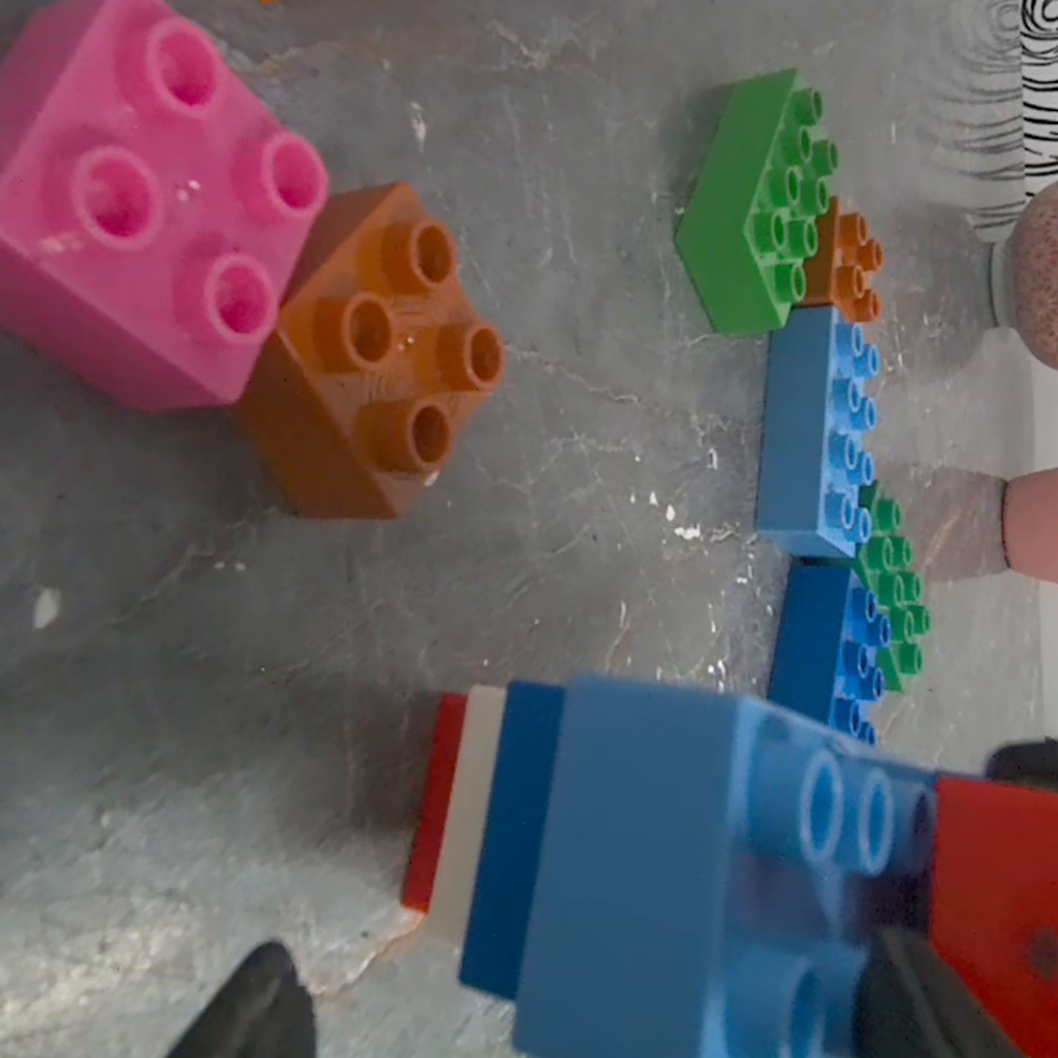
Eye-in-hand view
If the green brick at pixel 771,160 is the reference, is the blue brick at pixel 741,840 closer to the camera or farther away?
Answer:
Closer
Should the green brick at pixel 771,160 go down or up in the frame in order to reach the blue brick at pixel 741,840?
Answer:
Down
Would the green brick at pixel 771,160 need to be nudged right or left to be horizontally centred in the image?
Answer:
Left
